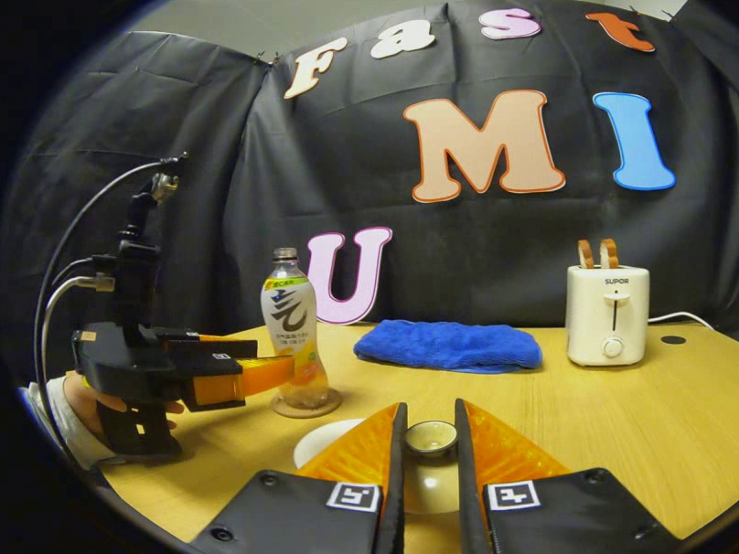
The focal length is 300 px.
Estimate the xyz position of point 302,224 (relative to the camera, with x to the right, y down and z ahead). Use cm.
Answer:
(-23.1, -19.7, 95.9)

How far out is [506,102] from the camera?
22.54 inches

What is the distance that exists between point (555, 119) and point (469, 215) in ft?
1.20

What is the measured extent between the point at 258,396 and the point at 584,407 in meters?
0.42

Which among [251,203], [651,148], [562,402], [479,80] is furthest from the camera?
[251,203]

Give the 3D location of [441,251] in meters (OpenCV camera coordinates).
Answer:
(0.181, -0.073, 0.728)

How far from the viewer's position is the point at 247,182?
3.560ft

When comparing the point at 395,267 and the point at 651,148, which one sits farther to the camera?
the point at 395,267

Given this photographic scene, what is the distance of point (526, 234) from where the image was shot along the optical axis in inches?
23.58

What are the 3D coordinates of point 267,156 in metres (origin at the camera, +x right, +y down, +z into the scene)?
(-0.444, -0.546, 1.067)

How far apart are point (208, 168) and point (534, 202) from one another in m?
1.24

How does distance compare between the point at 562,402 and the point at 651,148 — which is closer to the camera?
the point at 562,402

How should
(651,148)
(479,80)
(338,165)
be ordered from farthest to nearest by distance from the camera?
1. (338,165)
2. (479,80)
3. (651,148)

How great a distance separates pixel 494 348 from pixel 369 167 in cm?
66.8

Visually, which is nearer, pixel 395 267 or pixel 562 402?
pixel 562 402

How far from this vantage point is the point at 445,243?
2.353ft

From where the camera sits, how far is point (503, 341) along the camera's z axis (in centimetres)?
43.3

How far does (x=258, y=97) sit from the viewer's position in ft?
3.80

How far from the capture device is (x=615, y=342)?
11.27 inches

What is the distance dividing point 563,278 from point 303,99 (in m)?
1.22

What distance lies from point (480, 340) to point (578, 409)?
237 millimetres

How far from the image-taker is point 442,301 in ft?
2.45

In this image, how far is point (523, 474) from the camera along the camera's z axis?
0.06m
